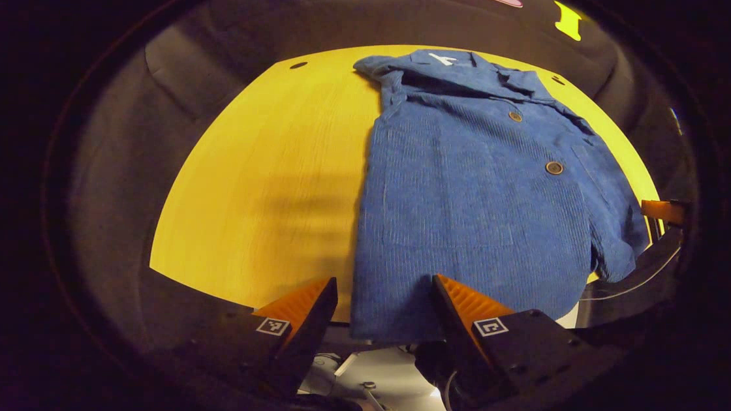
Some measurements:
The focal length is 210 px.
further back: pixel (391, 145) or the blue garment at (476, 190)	pixel (391, 145)
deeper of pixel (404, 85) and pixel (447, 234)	pixel (404, 85)
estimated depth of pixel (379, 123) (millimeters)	232
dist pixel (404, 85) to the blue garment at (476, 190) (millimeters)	215
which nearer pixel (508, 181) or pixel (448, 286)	pixel (448, 286)
